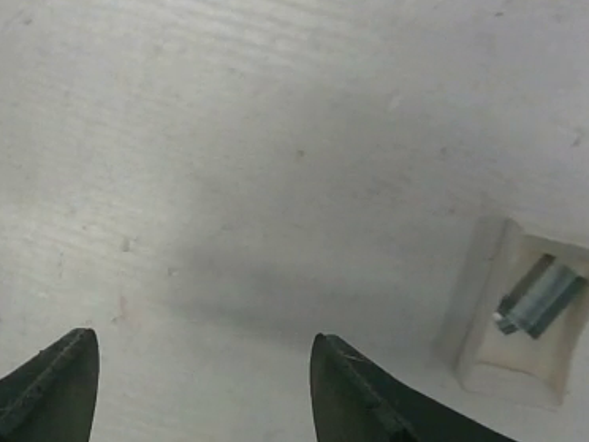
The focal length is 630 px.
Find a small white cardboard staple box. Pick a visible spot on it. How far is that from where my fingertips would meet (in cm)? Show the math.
Where the fingertips would meet: at (203, 347), depth ≈ 14.9 cm
Small white cardboard staple box: at (515, 366), depth ≈ 19.8 cm
Forward = object depth - fingertip depth = 19.8 - 14.9 = 4.9 cm
Right of the fingertips ≈ 9.9 cm
Down from the fingertips ≈ 1.3 cm
Straight-line distance = sqrt(forward^2 + right^2 + down^2) = sqrt(4.9^2 + 9.9^2 + 1.3^2) = 11.1 cm
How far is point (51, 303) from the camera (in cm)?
21.2
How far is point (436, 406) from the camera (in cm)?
9.7
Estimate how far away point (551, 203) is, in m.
0.184
